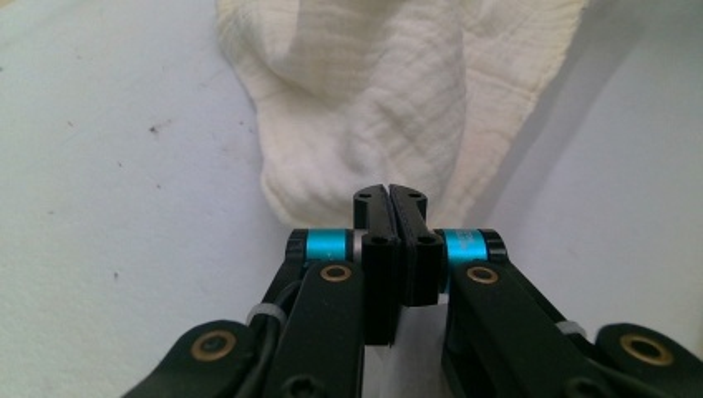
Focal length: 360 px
Q: How far into the scene is the spot at pixel 501,176, counting from the camera?
A: 16.9 centimetres
Q: How far into the scene is the spot at pixel 234,100, counting from the camera?
A: 21.4 centimetres
Q: How far into the scene is the spot at pixel 88,110, counting from the camera?
A: 22.3 centimetres
Q: How far into the scene is the spot at pixel 685,342, counting from the camera?
A: 12.7 centimetres
Q: How far into the scene is the spot at pixel 126,141, counting from the camera?
A: 20.4 centimetres
Q: How far into the scene is the spot at pixel 35,165, counting from the camera?
A: 20.1 centimetres
Q: Report the point-to-point distance between the spot at pixel 126,141 and the spot at pixel 83,80.
A: 8.0 centimetres
Q: How far away does the spot at pixel 83,80 sit from the point where this was shot?
A: 24.1 centimetres
